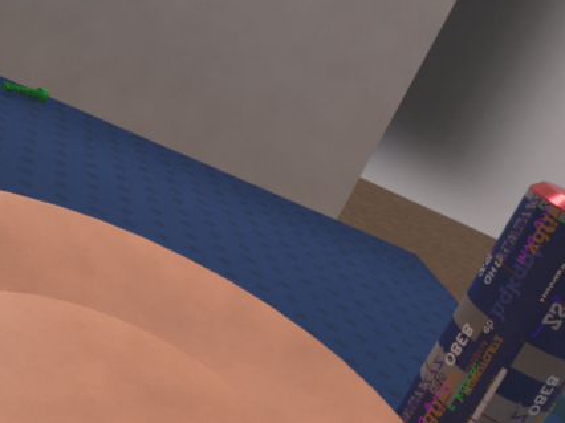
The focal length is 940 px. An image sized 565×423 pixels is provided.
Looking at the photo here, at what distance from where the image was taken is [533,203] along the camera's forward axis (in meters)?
0.359

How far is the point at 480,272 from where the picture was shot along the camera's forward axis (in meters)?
0.376

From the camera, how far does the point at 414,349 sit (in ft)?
1.821

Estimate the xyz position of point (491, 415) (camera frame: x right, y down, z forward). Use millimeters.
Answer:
(81, 79, 361)

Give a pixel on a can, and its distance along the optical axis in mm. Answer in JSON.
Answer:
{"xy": [519, 340], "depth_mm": 354}

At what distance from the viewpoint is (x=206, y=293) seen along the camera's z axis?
0.422 metres

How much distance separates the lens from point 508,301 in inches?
14.04

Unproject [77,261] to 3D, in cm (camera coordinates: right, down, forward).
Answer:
(-8.7, 2.1, 40.0)

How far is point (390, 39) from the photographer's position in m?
0.943

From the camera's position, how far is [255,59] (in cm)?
92.1

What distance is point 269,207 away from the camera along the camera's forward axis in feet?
2.299

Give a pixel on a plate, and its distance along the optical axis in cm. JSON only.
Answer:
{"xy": [84, 414], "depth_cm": 30.8}
